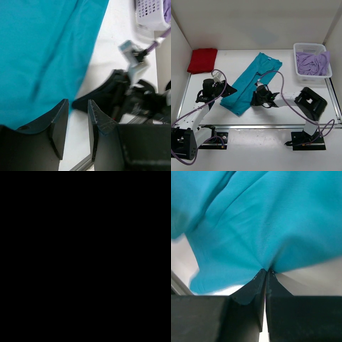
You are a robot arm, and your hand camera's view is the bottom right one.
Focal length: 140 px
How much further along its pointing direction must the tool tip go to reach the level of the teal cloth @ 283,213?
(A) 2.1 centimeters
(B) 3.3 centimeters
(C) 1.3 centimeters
(B) 3.3 centimeters
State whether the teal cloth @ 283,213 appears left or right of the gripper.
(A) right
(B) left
(A) right
